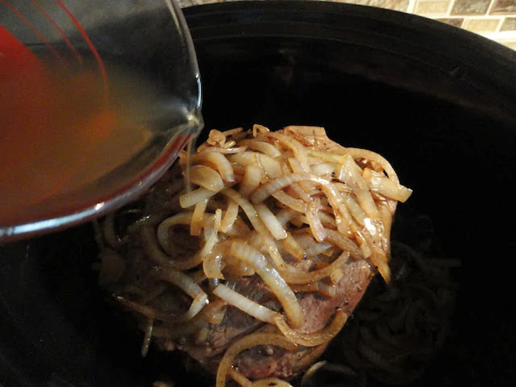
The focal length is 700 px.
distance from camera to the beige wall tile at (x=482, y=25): 96.1 cm
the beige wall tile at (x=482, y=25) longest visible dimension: 4.7 cm
